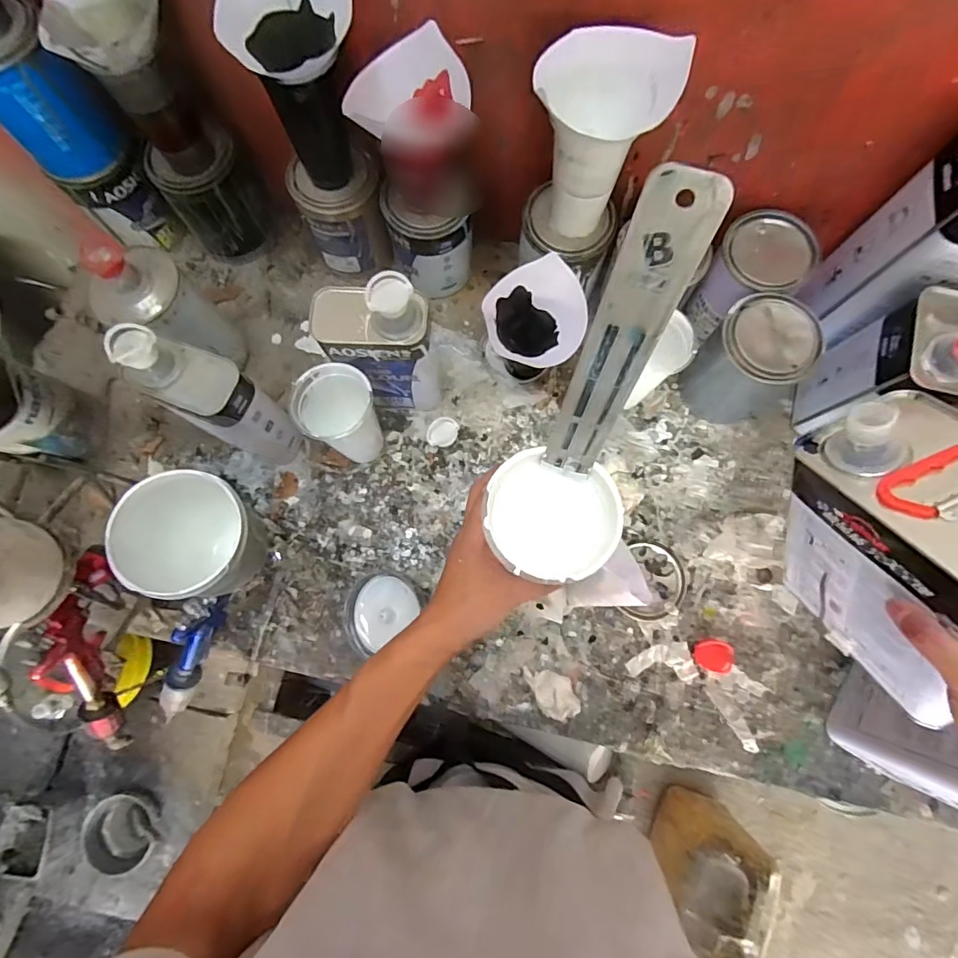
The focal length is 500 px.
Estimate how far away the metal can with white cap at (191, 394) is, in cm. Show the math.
Opposite edges: (106, 331), (302, 445)
Physical span ≈ 25.4 cm
Apparent span = √((302 − 106)² + (445 − 331)²) = 227 px
Distance from the camera = focal length × physical span / apparent span = 500 × 25.4 / 227 = 55.9 cm
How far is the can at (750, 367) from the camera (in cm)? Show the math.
Opposite edges: (799, 303), (703, 419)
Physical span ≈ 18.1 cm
Apparent span = √((799 − 703)² + (419 − 303)²) = 151 px
Distance from the camera = focal length × physical span / apparent span = 500 × 18.1 / 151 = 59.9 cm
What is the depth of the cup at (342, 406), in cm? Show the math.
Opposite edges: (348, 364), (348, 460)
Physical span ≈ 11.3 cm
Apparent span = 460 − 364 = 96 px
Distance from the camera = focal length × physical span / apparent span = 500 × 11.3 / 96 = 58.9 cm
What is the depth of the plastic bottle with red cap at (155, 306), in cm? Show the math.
Opposite edges: (88, 289), (243, 337)
Physical span ≈ 19.1 cm
Apparent span = √((243 − 88)² + (337 − 289)²) = 162 px
Distance from the camera = focal length × physical span / apparent span = 500 × 19.1 / 162 = 59.0 cm
